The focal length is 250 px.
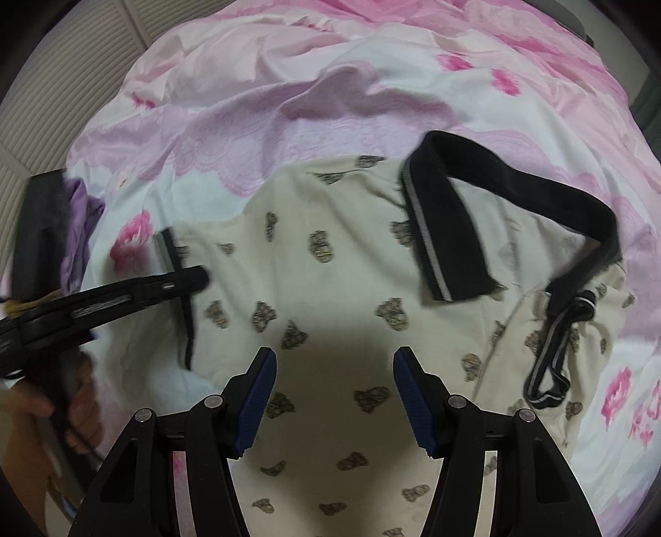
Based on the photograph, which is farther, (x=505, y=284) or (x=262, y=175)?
(x=262, y=175)

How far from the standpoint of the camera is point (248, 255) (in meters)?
0.177

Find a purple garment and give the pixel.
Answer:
[79,231]

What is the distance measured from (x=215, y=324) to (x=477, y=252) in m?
0.188

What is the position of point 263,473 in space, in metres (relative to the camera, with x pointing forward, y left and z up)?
(0.156, 0.056, -0.149)

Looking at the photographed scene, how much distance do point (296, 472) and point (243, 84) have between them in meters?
0.368

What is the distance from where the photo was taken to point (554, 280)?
0.142 m

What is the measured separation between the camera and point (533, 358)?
5.78 inches

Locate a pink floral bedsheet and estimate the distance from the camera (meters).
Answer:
(289, 103), 0.154 meters

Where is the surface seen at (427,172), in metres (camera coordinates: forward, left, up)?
(0.135, -0.056, 0.067)

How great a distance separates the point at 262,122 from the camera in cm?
17.2

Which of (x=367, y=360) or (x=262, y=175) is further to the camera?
(x=262, y=175)

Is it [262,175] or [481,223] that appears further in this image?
[262,175]

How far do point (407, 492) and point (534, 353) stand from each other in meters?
0.147

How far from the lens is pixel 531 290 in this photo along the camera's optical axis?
0.489 ft

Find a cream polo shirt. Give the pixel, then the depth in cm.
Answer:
(331, 264), 16.1 cm

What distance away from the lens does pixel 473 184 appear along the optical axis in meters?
0.144

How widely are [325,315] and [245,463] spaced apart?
0.139 meters

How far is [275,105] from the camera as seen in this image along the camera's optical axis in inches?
6.28

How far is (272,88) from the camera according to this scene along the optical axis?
0.489 feet
